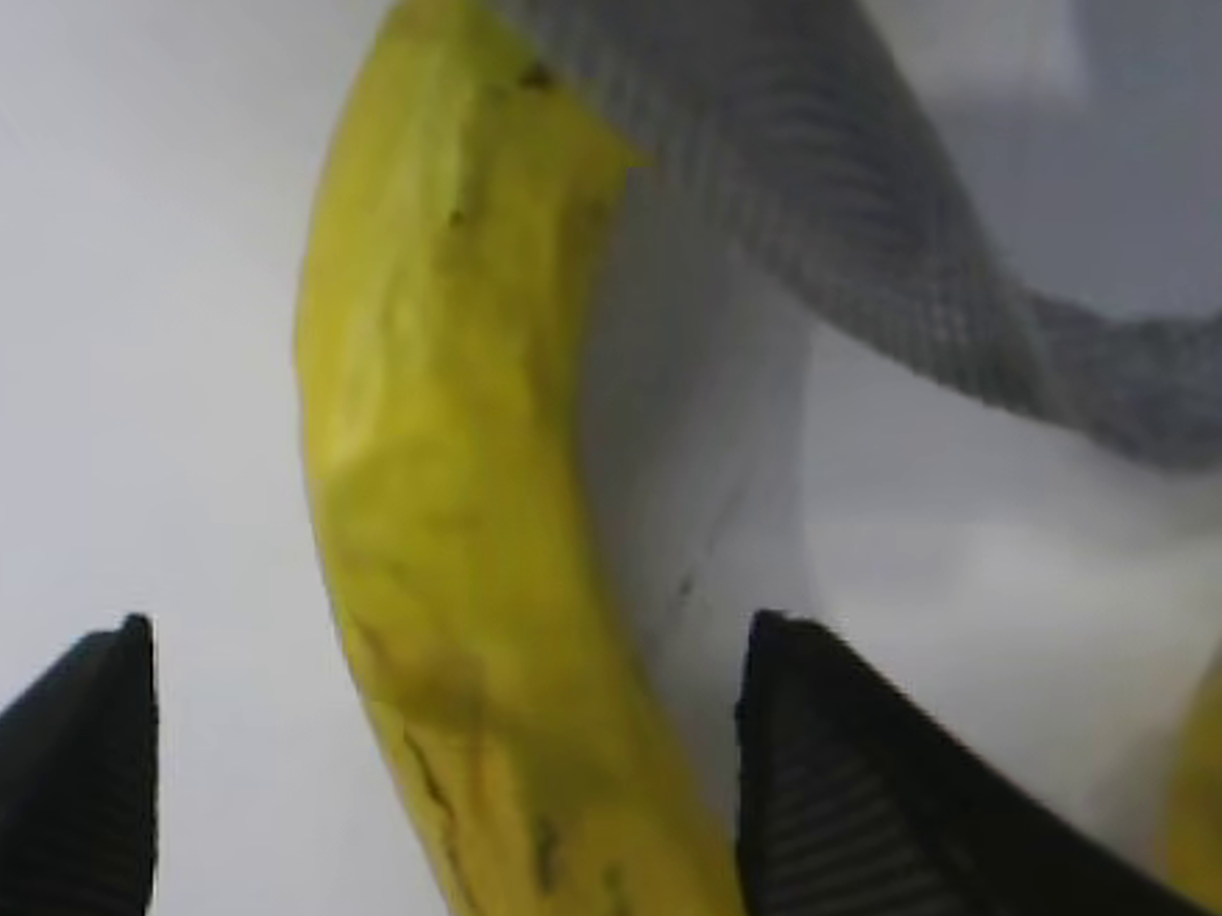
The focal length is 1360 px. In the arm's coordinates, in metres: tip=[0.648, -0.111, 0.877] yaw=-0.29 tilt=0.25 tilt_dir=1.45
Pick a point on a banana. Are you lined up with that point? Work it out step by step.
Banana: at (477, 703)
Going straight down, the gripper lands at: (446, 634)
Gap right in the picture ≈ 0.003 m
Gap up in the picture ≈ -0.007 m
Picture right, in the arm's axes = (cos(yaw), sin(yaw)) = (cos(-0.29), sin(-0.29)) = (0.958, -0.286)
Picture up, in the arm's axes = (-sin(yaw), cos(yaw)) = (0.286, 0.958)
Move = gap right × picture right + gap up × picture up = 0.003 × (0.958, -0.286) + (-0.007) × (0.286, 0.958) = (0.001, -0.008) m
Target = tip + move = (0.648, -0.111) + (0.001, -0.008) = (0.649, -0.119) m
Distance to move = √(0.001² + (-0.008)²) = 0.008 m
Lined up (within 0.02 m)? 0.008 < 0.02, so yes
